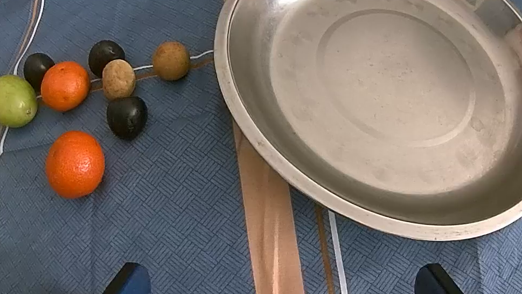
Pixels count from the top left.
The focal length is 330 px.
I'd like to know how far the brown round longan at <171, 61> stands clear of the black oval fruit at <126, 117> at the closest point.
roughly 2.0 centimetres
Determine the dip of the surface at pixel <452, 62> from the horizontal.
roughly 1°
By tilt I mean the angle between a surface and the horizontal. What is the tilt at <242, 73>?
roughly 58°
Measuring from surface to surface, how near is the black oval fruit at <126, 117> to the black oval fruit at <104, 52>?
roughly 3.6 centimetres
